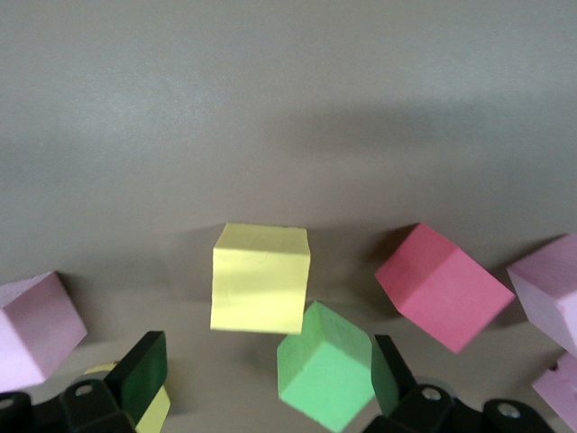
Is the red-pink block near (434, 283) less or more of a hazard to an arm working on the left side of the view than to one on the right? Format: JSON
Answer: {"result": "less"}
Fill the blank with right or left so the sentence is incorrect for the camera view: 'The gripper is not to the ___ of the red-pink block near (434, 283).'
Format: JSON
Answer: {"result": "left"}
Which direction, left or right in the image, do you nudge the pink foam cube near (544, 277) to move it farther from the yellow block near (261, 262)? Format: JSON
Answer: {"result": "right"}
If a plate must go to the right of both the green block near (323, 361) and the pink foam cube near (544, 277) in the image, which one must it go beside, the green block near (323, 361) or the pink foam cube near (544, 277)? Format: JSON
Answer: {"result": "the pink foam cube"}
